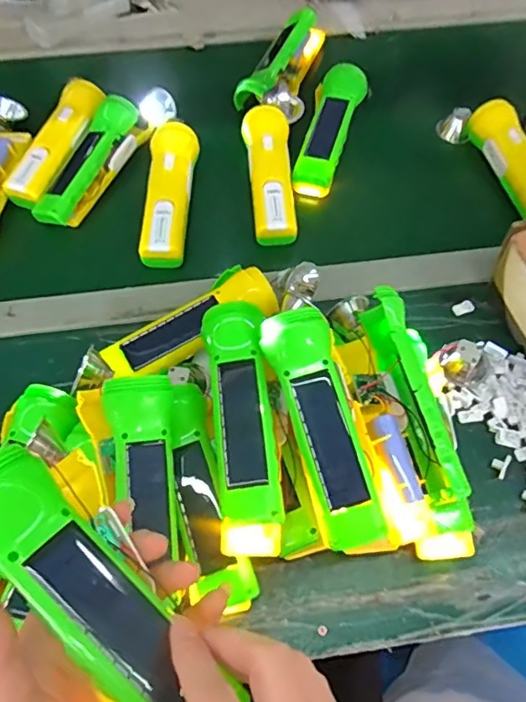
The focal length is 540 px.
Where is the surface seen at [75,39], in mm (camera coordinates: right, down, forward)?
(-251, -418, 725)

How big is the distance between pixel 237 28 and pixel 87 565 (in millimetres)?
755

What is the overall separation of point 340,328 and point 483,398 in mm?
140

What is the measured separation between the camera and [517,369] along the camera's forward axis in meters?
0.49

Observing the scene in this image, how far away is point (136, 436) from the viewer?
0.38 m

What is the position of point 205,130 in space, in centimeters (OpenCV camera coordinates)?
(-7.1, -27.2, 66.6)

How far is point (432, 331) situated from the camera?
51.6 cm

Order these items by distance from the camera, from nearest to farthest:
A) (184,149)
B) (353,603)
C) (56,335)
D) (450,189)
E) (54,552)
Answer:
(54,552) < (353,603) < (56,335) < (184,149) < (450,189)

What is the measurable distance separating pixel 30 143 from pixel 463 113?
0.50 m

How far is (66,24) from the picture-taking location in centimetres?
71.4

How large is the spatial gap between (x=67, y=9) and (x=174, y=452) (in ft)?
2.06

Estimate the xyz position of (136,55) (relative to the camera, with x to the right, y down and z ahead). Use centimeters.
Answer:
(-17.3, -40.3, 73.7)

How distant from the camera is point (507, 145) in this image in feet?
1.97

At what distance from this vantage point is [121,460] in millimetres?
378

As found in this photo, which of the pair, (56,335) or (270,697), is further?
(56,335)

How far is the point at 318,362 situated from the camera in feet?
1.24

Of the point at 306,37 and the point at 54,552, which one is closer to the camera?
the point at 54,552

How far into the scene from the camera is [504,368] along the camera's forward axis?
1.596 feet

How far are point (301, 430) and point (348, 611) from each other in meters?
0.15

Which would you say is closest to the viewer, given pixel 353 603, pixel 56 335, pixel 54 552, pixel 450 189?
pixel 54 552

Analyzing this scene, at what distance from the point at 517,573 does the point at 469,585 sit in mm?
39

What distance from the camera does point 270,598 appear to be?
40.2 centimetres

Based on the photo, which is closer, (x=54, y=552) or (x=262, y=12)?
(x=54, y=552)
